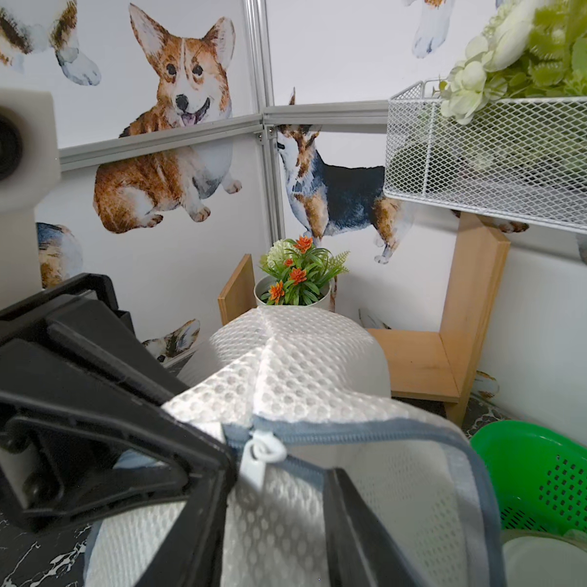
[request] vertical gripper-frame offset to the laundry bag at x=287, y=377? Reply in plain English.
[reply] It's 0.022 metres up.
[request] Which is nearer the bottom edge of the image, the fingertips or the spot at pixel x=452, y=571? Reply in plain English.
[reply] The spot at pixel x=452, y=571 is nearer the bottom of the image than the fingertips.
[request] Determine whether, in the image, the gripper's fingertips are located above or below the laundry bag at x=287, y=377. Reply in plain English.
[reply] The gripper's fingertips appear below the laundry bag at x=287, y=377 in the image.
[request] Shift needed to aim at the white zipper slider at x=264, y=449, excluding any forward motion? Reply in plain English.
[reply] Move the gripper 0.004 metres left and 0.013 metres up.
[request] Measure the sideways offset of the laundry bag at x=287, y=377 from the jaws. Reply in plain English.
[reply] Estimate: 0.003 metres right.
